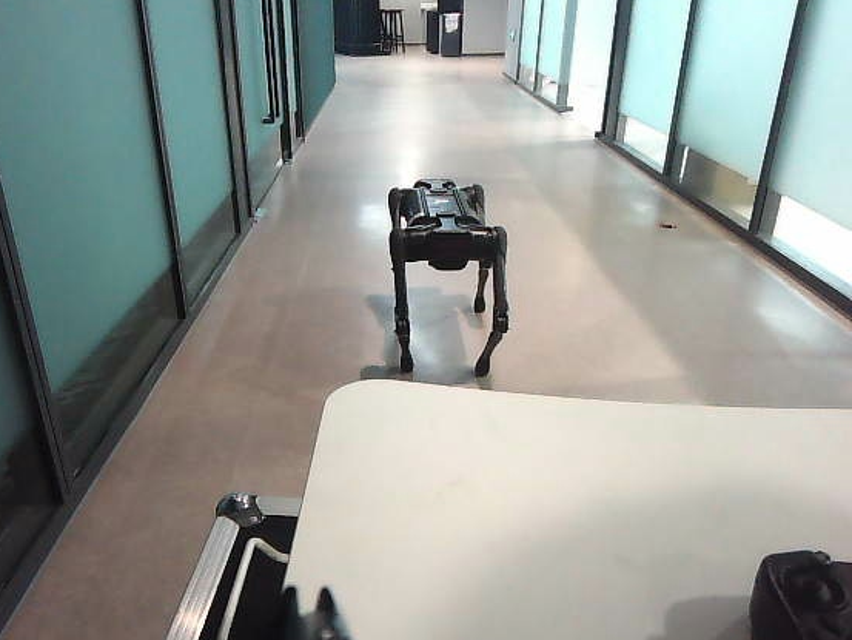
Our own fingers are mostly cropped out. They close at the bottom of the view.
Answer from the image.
Question: How far does the controller at 798,608 sit from the gripper fingertips in inches?
Answer: 13.7 inches

